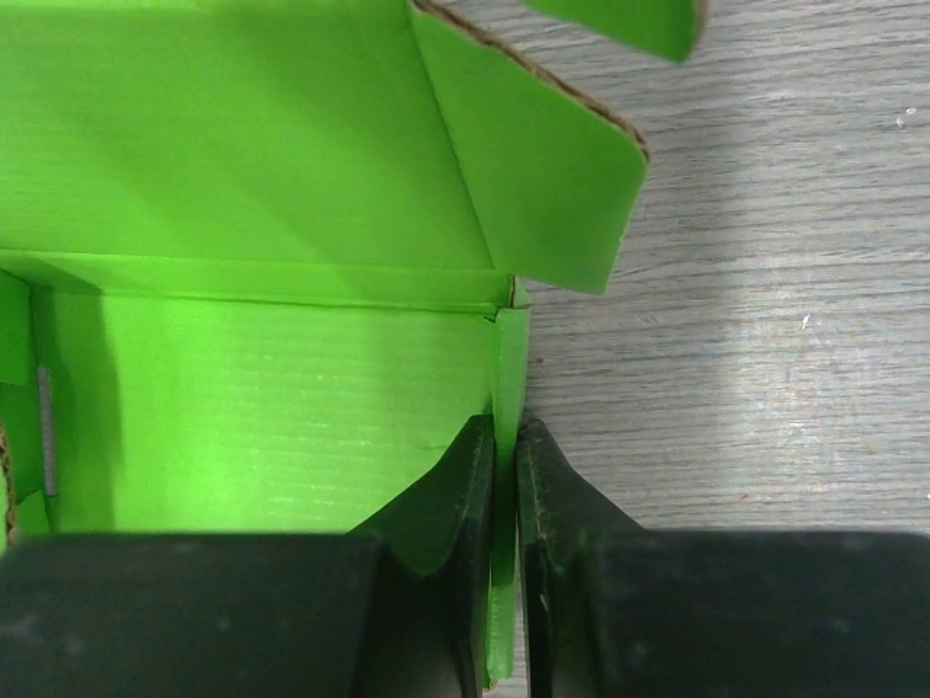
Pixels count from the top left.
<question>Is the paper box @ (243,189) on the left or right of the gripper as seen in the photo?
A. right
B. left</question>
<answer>B.</answer>
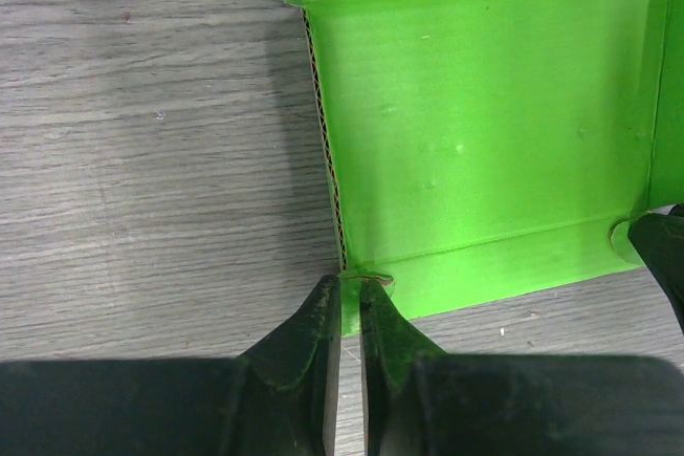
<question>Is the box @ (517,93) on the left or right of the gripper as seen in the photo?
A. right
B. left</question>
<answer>A.</answer>
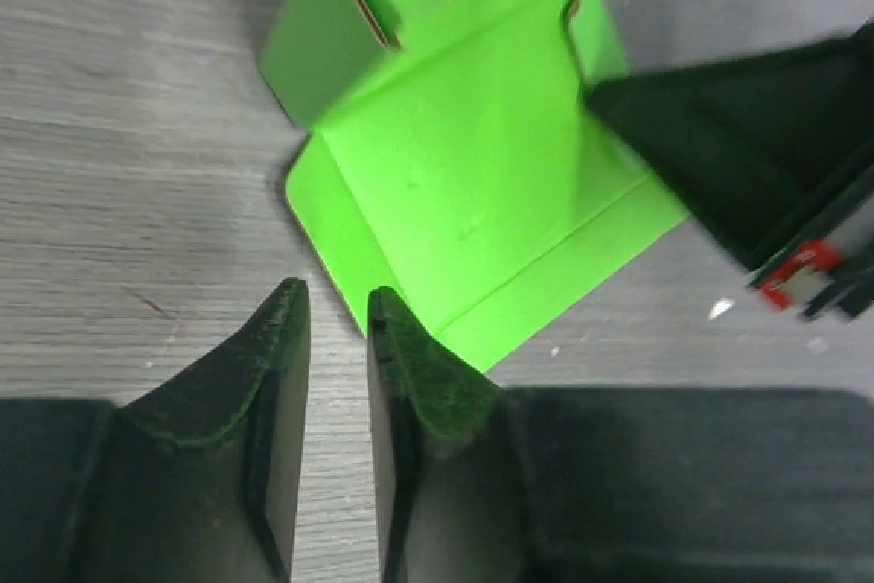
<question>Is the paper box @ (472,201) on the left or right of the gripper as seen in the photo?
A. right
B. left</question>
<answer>A.</answer>
